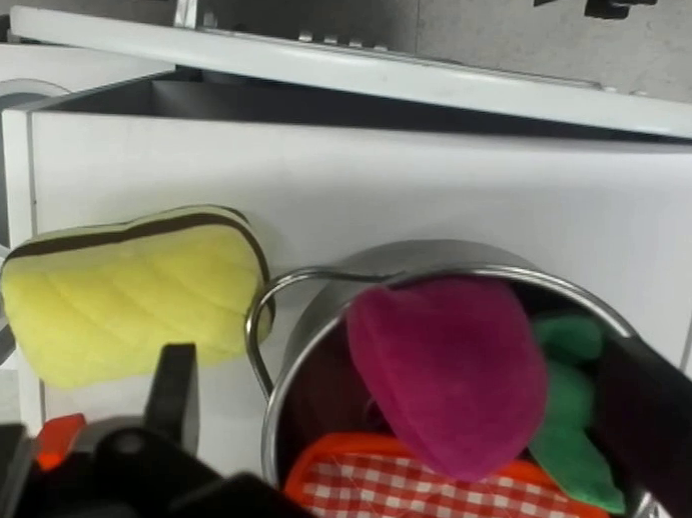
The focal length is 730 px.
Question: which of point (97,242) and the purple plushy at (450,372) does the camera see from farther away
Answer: point (97,242)

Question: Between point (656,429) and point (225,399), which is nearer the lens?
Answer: point (656,429)

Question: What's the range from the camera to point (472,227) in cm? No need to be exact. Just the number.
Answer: 27

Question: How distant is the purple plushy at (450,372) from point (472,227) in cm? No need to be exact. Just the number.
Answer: 9

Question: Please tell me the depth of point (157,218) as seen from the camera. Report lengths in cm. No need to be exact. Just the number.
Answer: 23

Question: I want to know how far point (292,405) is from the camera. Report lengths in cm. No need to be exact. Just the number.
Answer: 23

